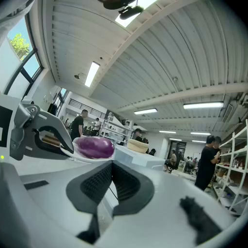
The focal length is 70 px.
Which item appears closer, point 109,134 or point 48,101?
point 48,101

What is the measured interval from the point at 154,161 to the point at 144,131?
5.217m

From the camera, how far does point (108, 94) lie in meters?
2.882

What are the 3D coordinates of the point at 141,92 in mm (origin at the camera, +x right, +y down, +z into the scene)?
(620, -1060, 2393)

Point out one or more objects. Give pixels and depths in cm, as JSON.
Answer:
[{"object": "eggplant", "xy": [94, 147], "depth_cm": 11.7}]

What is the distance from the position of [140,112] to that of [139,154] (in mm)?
2710

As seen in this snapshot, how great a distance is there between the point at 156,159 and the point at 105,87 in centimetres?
272.8

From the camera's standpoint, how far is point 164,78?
5.191 feet

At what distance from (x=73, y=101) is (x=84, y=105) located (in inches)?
31.50

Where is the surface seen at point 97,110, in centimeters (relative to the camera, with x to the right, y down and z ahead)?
(-172.0, -90.1, 444.9)

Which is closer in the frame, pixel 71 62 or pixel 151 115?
pixel 71 62

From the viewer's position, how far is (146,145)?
623mm

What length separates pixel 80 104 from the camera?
4.038 m

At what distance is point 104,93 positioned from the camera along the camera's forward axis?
9.365 ft

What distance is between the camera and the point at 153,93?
2.265 m

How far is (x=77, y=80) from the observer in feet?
7.655

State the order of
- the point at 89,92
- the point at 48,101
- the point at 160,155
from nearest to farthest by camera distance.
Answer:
the point at 48,101 → the point at 89,92 → the point at 160,155

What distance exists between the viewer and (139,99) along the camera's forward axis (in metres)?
2.819
